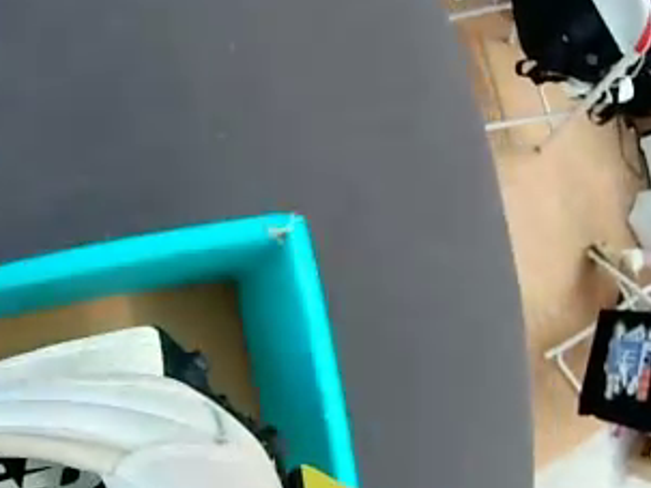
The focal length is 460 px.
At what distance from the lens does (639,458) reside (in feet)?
4.746

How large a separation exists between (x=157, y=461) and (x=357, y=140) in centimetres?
29.5

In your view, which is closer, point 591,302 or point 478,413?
point 478,413

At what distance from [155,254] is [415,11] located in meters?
0.348

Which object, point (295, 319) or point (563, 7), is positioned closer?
point (295, 319)

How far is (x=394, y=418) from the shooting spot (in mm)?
321

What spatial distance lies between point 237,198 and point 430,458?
0.249 metres

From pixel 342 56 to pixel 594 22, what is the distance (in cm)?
75.1

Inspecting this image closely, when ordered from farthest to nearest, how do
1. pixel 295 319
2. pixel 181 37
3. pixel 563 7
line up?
pixel 563 7 > pixel 181 37 > pixel 295 319

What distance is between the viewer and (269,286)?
19.9 cm

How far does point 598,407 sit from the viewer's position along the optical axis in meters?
1.065

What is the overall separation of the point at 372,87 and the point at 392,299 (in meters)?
0.167

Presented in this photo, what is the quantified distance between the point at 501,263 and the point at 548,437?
1293 mm

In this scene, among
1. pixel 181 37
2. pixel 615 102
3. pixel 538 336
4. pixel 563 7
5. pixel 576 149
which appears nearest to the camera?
pixel 181 37

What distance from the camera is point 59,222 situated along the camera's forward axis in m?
0.257

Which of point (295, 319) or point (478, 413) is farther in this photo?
point (478, 413)

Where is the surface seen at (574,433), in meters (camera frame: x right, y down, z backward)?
(0.924, 0.644, -1.364)

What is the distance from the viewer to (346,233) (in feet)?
1.062

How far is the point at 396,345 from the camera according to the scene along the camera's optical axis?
12.90 inches

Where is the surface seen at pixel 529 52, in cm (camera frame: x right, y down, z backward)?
(48.9, -45.9, -93.4)

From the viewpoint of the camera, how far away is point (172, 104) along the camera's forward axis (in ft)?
0.958

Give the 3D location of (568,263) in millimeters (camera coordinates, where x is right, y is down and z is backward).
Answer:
(847, 46, -1422)

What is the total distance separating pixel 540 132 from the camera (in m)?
1.455
